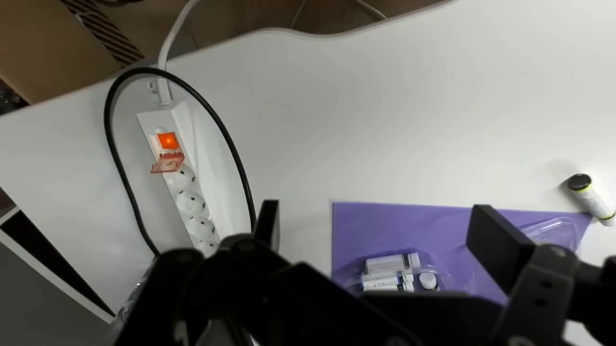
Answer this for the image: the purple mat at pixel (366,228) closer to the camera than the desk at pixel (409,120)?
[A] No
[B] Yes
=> A
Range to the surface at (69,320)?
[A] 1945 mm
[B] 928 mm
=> B
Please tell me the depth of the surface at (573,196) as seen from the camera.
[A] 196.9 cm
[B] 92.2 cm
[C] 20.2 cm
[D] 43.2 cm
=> D
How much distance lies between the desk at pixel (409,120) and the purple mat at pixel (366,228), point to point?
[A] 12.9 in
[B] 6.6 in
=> B
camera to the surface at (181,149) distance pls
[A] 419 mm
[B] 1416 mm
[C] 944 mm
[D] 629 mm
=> A
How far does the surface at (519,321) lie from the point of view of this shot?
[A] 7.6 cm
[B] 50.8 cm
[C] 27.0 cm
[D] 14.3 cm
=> A
